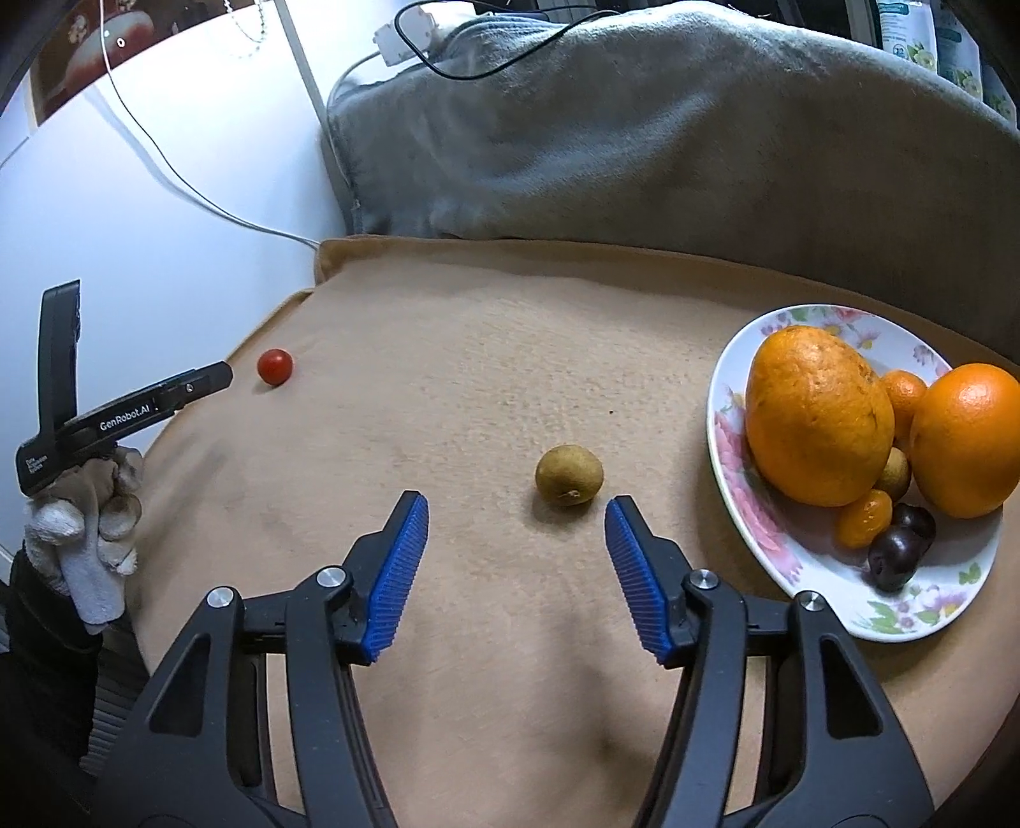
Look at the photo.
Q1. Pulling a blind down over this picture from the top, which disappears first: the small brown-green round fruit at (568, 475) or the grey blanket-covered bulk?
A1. the grey blanket-covered bulk

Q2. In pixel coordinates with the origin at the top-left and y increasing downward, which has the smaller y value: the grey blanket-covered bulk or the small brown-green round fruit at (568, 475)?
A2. the grey blanket-covered bulk

